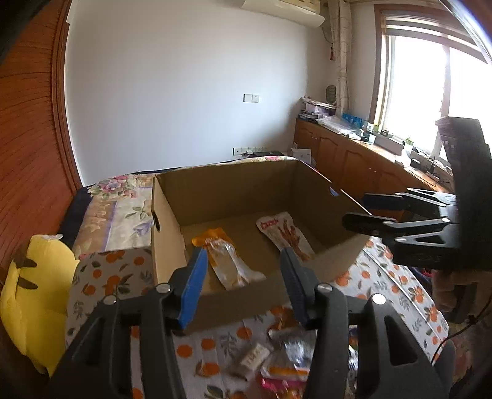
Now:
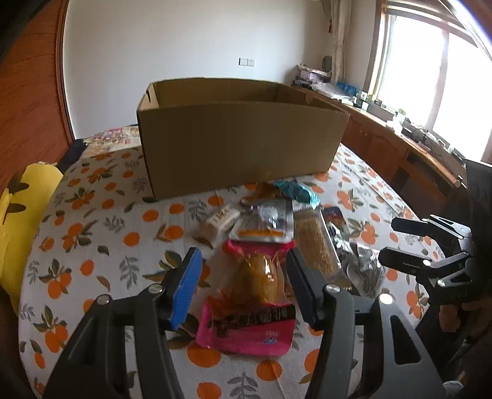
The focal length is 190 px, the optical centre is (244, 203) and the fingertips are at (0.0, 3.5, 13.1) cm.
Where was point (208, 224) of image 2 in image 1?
[242, 365]
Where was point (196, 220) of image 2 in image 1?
[230, 356]
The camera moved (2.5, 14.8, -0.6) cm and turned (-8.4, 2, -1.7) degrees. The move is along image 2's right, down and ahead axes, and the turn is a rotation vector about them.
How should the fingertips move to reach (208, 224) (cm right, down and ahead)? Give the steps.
Same point in image 1: (242, 365)
Lens distortion: too large to triangulate
Depth ≈ 19.9 cm
Right of the camera = (x - centre x) * depth / focal length = (208 - 244) * 19.9 / 190 = -3.8 cm
Down from the camera = (y - centre y) * depth / focal length = (224 - 203) * 19.9 / 190 = 2.2 cm
Offset = (right, down, depth) - fingertips = (-3.8, 2.2, 19.9) - (0.0, 3.5, 13.1) = (-3.8, -1.3, 6.8) cm
Is that point where the fingertips would close? no
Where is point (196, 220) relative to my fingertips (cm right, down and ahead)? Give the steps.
Same point in image 1: (230, 356)
Lens distortion: too large to triangulate
Depth ≈ 21.6 cm
Right of the camera ≈ -5.6 cm
Down from the camera ≈ 2.0 cm
Offset = (right, down, depth) - fingertips = (-5.6, 2.0, 21.6) - (0.0, 3.5, 13.1) = (-5.6, -1.5, 8.5) cm
Is that point where the fingertips would close? no
